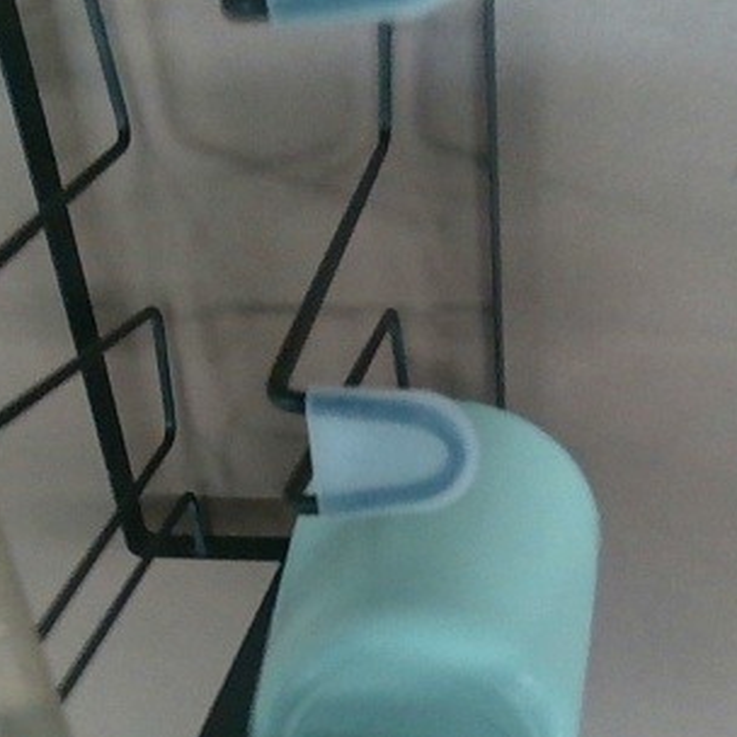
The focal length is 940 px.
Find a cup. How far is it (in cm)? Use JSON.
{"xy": [415, 718], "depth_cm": 17.1}
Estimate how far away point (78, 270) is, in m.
0.28
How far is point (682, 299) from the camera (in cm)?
27.3
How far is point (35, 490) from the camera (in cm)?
32.7
